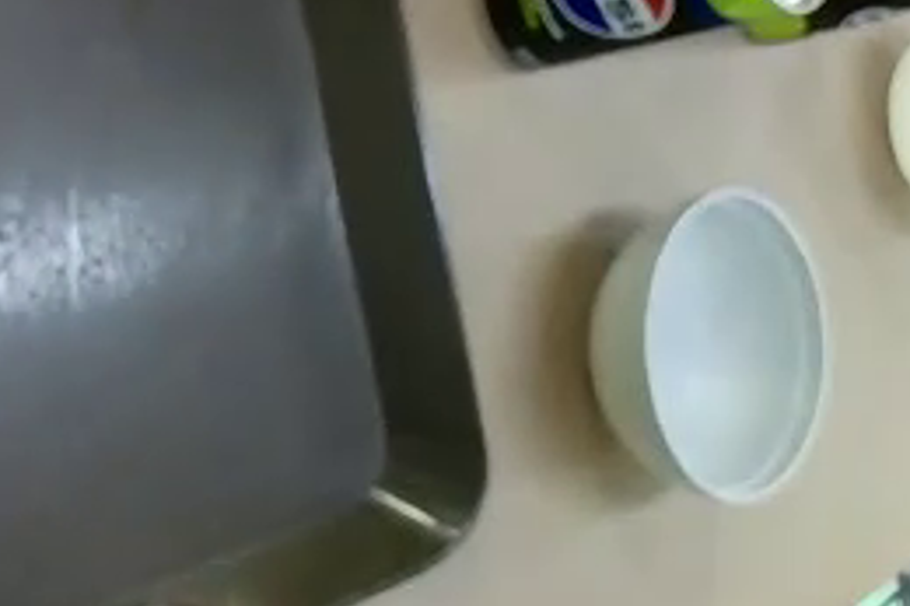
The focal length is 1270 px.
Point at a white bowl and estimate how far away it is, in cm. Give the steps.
Position in the image: (712, 313)
Endpoints: (708, 194), (708, 495)
Size in pixels = 495 - 194 = 301 px
Real size ≈ 11.5 cm
Distance = focal length * real size / size in pixels = 1270 * 11.5 / 301 = 48.5 cm
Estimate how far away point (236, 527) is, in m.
0.375
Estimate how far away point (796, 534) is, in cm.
57.9
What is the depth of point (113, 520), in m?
0.344
